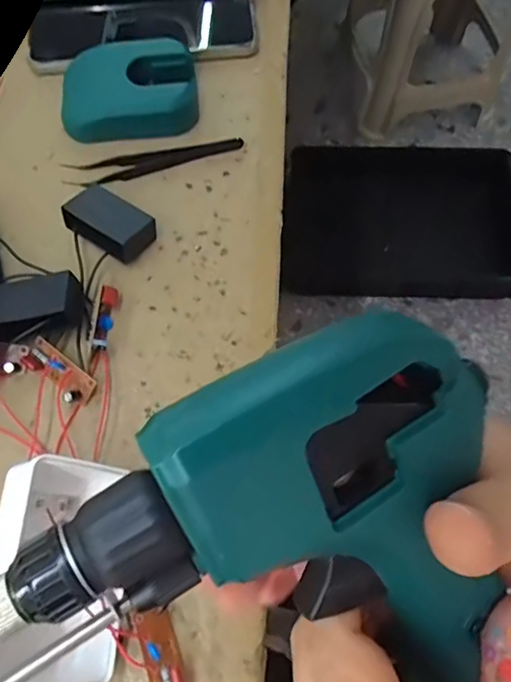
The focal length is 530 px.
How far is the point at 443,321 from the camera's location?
1.166 metres

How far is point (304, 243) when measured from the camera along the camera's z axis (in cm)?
125.4

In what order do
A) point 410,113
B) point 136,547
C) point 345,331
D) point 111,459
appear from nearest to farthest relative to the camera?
point 136,547 < point 345,331 < point 111,459 < point 410,113

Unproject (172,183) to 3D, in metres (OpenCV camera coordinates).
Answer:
(-0.054, -0.102, 0.344)

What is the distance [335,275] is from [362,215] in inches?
5.94

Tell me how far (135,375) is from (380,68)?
1.184 metres

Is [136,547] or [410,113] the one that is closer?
[136,547]

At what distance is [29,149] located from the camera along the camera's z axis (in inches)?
13.98

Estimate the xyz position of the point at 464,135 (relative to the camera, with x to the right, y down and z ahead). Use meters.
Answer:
(0.543, -0.535, 1.381)

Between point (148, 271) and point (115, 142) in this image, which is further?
point (115, 142)

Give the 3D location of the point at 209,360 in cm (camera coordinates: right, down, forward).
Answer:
(-2.6, 1.1, 29.6)

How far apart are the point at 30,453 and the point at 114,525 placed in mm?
180

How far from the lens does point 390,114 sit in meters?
1.300

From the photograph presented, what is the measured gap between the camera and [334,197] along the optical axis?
1.205 metres

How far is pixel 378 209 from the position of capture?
1.187m

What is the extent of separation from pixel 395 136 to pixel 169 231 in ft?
3.912

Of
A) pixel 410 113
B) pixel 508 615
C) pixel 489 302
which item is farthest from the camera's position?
pixel 410 113

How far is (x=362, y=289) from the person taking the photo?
4.147ft

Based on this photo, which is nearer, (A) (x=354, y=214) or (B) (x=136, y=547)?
(B) (x=136, y=547)

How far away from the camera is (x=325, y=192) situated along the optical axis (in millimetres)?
1205

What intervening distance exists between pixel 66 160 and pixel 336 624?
32.0 cm

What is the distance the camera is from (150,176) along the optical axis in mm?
344

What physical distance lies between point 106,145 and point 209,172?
73 mm
